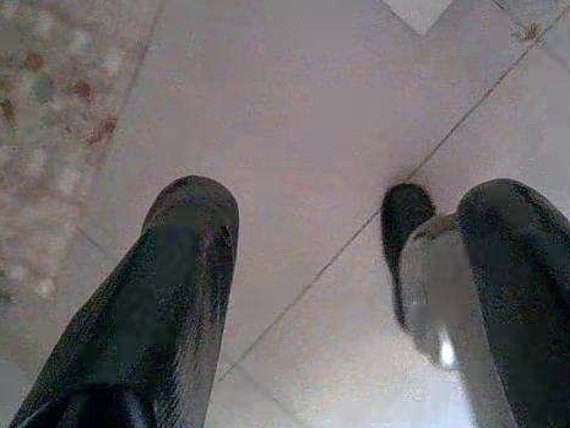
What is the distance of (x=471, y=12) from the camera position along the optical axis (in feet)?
1.81

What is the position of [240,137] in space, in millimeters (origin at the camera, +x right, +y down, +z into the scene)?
(-55, -96, 624)

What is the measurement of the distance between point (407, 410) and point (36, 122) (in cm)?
61.6

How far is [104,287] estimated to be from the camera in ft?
0.23

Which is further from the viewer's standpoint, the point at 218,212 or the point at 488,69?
the point at 488,69

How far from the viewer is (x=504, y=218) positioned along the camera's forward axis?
83 millimetres

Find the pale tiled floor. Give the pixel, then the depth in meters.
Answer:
(289, 113), 0.607 meters

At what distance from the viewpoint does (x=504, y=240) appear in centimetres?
8.0

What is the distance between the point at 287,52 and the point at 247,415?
18.94 inches

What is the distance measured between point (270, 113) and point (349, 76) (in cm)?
10.7

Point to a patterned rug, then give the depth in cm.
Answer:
[19,52], 64.6 cm

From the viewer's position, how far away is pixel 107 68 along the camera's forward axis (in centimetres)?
63.2

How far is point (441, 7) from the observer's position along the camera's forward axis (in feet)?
1.40

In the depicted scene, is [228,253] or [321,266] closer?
[228,253]

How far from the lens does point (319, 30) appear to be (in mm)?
582

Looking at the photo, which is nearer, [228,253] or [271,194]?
[228,253]

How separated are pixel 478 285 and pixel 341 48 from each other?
1.742 ft

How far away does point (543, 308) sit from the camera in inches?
2.63

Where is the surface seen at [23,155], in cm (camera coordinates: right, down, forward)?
(-34.4, -7.9, 67.2)
